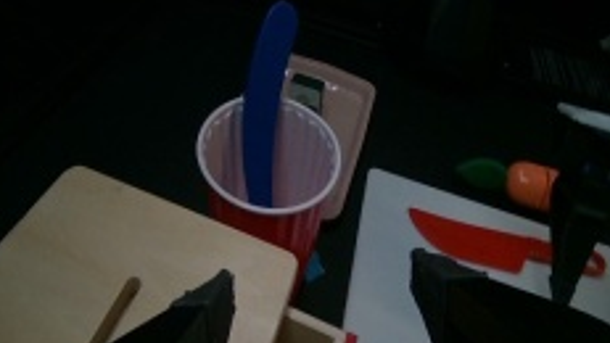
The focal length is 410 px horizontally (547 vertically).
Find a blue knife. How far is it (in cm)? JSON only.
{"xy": [275, 72], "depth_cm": 29.4}
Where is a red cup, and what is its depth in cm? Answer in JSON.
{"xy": [302, 162], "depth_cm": 31.3}
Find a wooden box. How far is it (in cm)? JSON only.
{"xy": [109, 320], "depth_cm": 18.9}
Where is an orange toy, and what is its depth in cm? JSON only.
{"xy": [526, 180], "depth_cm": 40.9}
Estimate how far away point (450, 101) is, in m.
0.529
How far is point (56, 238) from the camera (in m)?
0.209
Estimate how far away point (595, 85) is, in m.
0.603
